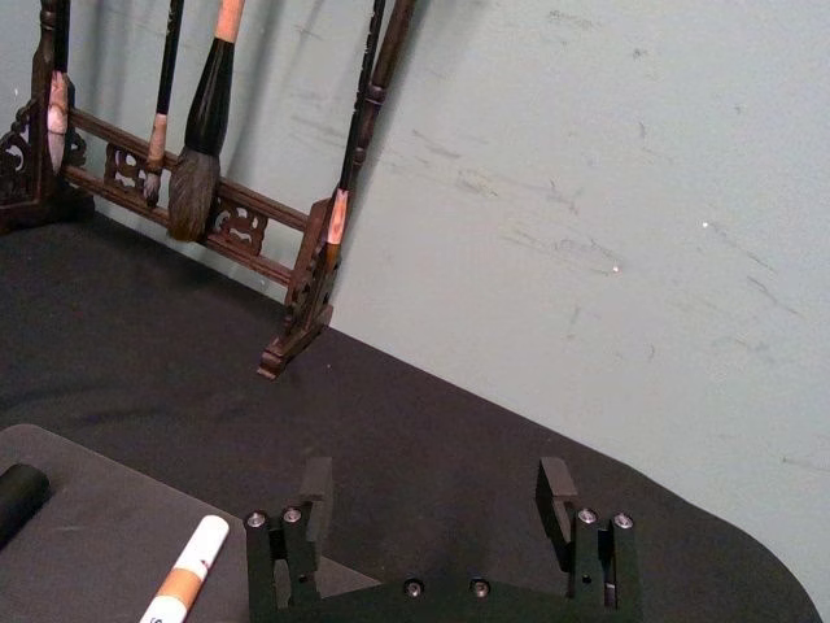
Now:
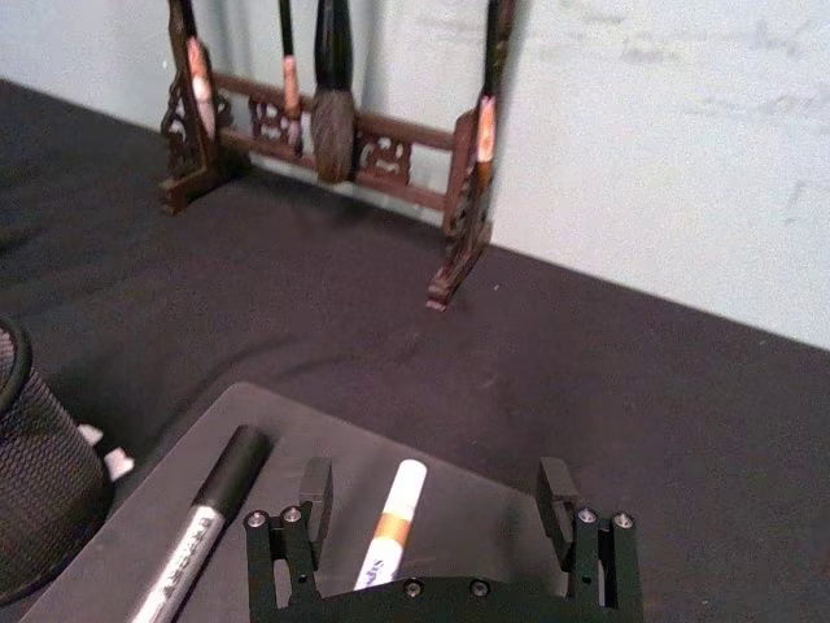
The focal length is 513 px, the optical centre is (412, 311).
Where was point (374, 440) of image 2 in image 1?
[175, 496]
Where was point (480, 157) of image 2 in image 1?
[329, 240]
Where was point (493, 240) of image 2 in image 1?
[332, 324]
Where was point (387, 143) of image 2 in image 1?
[244, 213]
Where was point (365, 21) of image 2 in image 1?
[243, 105]
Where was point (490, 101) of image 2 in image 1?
[344, 194]
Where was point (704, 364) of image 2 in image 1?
[502, 452]
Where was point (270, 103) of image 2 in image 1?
[131, 152]
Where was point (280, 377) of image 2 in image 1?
[78, 422]
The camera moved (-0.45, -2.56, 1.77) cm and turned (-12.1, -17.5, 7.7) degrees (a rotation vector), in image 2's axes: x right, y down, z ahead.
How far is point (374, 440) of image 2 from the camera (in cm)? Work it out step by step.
Same point in image 1: (175, 496)
Lens distortion: small
Without the rotation = (175, 496) rotated by (12.1, 17.5, -7.7) degrees = (370, 387)
Shift in y = 387 - 440 = -53 px
Pixels from centre = 387 - 311 = 76 px
Depth = (focal length * move down - pixels from centre * move ahead) / shift = (513 * (-2.56) - 76 * 1.77) / (-53) = (-1313.28 - 134.52) / (-53) = -1447.8 / (-53) = 27.3 cm
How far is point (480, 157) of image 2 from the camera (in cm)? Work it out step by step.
Same point in image 1: (329, 240)
Lens distortion: small
Without the rotation = (329, 240) rotated by (12.1, 17.5, -7.7) degrees = (470, 126)
Shift in y = 126 - 157 = -31 px
Pixels from centre = 126 - 311 = -185 px
Depth = (focal length * move down - pixels from centre * move ahead) / shift = (513 * (-2.56) - (-185) * 1.77) / (-31) = (-1313.28 - (-327.45)) / (-31) = -985.83 / (-31) = 31.8 cm
